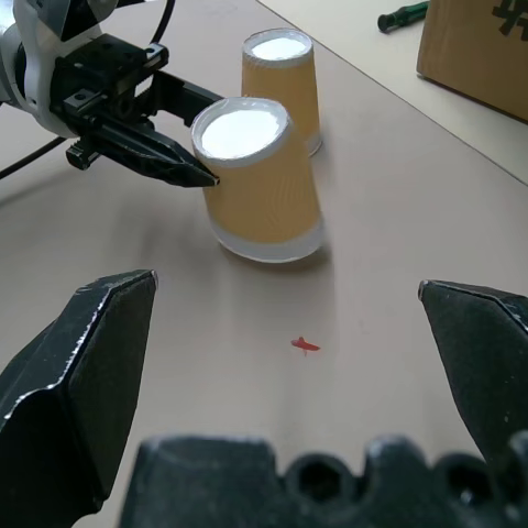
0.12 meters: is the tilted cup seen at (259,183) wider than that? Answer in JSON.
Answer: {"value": false}
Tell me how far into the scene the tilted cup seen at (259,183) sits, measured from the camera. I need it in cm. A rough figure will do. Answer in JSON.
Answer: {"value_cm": 24}
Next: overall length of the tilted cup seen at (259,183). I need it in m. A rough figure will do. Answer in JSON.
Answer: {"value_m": 0.10}
